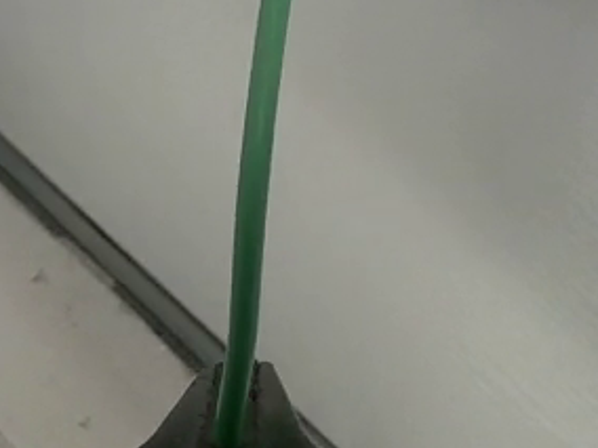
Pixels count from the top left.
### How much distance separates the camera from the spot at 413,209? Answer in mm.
336 mm

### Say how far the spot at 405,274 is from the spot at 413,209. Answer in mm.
26 mm

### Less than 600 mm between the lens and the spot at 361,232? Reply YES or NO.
YES

